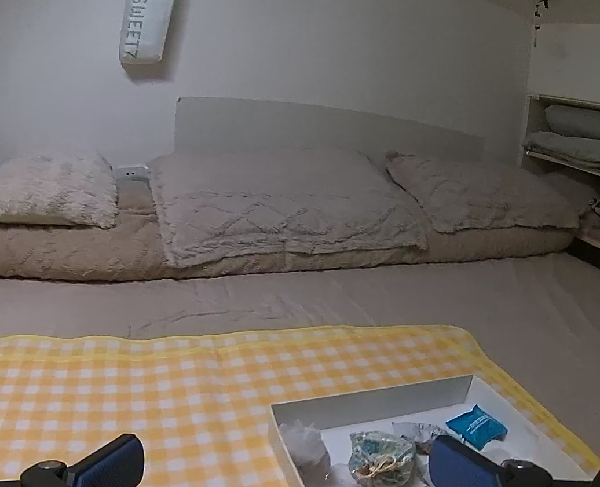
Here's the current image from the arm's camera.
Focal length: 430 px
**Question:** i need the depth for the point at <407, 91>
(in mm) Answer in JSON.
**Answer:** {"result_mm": 1485}

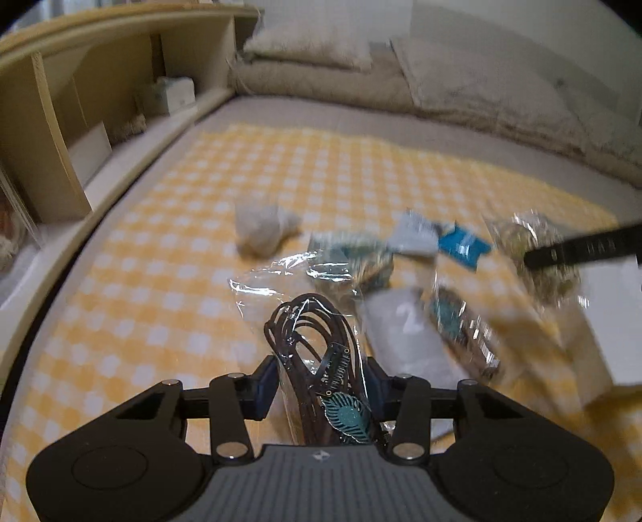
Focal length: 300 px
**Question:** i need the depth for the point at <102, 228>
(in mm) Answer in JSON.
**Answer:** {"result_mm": 327}

